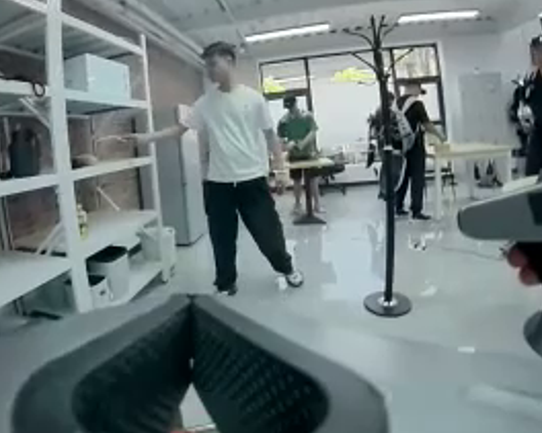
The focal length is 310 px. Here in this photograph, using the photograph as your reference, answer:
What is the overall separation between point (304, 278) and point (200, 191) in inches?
63.47

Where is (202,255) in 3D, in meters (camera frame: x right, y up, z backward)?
(-0.643, -0.385, -2.937)

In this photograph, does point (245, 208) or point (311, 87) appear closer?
point (245, 208)

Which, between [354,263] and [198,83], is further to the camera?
[198,83]

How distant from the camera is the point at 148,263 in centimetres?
227.3

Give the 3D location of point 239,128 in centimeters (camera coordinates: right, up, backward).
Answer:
(-18.9, 55.5, -189.8)

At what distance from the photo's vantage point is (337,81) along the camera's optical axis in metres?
5.23

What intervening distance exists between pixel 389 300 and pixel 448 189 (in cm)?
351.2

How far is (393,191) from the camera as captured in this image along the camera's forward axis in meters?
1.79

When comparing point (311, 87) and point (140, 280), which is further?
point (311, 87)

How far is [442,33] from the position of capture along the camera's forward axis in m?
4.97

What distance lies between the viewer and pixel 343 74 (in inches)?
203.40

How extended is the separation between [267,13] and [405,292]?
3.47 m

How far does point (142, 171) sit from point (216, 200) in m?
1.43

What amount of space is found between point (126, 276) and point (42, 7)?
1.56 metres

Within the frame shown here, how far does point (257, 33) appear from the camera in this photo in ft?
12.62

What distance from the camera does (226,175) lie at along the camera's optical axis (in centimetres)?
197.3

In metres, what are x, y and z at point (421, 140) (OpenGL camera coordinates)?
(1.771, 0.815, -3.497)

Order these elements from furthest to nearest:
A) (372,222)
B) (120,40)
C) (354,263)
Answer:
(372,222) > (354,263) > (120,40)

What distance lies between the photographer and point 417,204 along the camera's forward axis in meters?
3.60

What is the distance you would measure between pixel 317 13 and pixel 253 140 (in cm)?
314.7

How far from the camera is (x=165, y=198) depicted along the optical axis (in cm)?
302.5

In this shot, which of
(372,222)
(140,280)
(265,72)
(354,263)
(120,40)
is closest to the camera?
(120,40)
